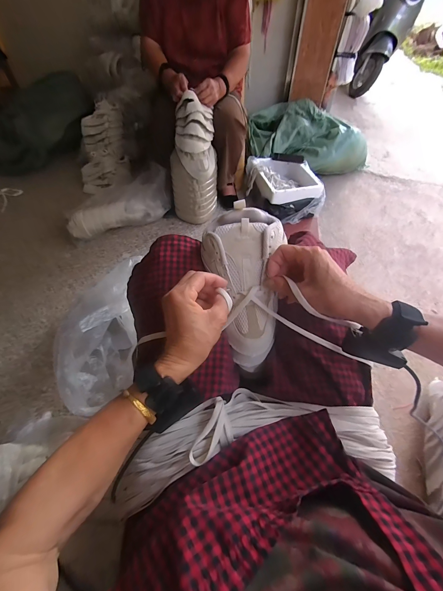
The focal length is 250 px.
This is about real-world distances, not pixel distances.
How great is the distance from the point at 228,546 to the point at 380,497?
0.14 metres

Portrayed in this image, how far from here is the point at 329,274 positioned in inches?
12.14

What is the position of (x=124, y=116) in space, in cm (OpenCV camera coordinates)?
(-55.4, -102.4, 147.0)

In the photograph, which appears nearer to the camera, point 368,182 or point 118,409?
point 118,409

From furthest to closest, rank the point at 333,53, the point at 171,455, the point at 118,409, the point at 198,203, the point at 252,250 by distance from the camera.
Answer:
the point at 333,53 > the point at 198,203 > the point at 252,250 > the point at 171,455 > the point at 118,409

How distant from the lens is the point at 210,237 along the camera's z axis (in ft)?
1.18

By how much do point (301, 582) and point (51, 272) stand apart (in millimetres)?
1177

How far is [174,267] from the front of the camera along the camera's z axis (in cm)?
38.2

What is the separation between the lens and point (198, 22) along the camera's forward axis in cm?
93.5

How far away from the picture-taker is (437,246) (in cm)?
127.2

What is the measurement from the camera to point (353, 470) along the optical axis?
0.823 feet

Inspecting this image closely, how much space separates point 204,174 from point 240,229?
0.79m

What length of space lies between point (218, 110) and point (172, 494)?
3.855ft

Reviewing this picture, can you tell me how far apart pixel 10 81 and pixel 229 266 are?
7.709 feet

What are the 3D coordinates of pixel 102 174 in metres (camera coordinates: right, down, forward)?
(-0.629, -0.642, 1.357)

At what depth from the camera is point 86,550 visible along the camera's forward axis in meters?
0.43

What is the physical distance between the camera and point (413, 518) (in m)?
0.22

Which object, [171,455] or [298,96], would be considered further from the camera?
[298,96]

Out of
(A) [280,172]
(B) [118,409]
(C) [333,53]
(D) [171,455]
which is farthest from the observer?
(C) [333,53]

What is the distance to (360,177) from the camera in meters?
1.60

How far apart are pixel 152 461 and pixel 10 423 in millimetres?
651

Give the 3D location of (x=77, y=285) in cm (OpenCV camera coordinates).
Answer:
(-56.4, -3.9, 100.0)

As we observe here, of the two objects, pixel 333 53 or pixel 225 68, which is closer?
pixel 225 68
